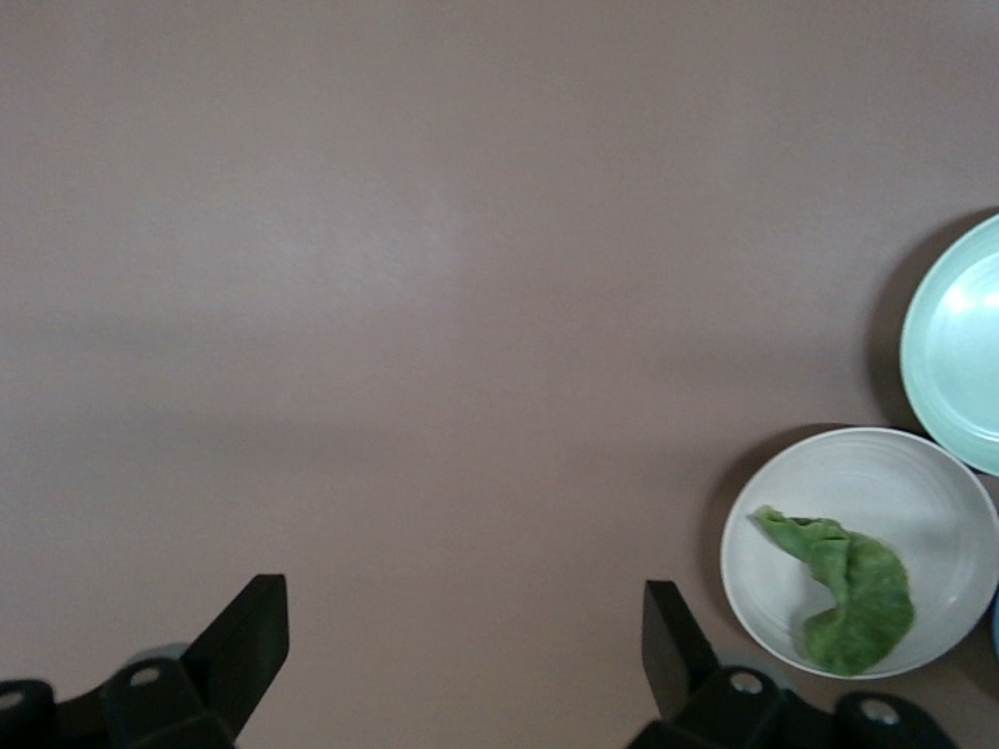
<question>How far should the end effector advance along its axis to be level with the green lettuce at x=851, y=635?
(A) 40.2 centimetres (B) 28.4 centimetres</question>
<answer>B</answer>
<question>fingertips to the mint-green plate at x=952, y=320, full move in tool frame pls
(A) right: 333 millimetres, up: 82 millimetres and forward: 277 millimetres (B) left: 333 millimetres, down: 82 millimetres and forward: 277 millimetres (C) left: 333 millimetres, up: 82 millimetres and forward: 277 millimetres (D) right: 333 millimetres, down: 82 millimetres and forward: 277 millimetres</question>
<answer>A</answer>
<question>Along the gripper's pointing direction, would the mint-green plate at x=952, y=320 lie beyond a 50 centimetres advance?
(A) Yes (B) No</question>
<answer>B</answer>
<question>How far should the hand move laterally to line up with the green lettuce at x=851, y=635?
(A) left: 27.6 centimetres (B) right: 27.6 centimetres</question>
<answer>B</answer>
